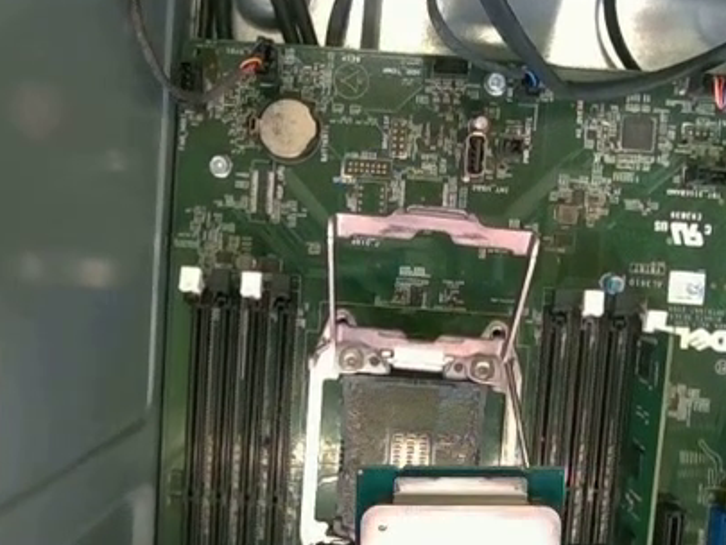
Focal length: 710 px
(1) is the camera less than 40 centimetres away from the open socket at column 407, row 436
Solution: yes
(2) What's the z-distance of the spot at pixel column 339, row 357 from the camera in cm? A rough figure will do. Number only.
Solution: 25
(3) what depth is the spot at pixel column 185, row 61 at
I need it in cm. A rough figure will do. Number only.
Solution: 25
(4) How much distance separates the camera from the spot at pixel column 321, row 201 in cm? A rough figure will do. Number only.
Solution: 26
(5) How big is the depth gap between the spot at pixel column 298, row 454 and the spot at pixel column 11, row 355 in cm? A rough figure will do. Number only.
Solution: 9
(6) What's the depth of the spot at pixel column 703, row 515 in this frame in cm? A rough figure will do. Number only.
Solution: 25
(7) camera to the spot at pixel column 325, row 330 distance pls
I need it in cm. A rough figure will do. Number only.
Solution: 26
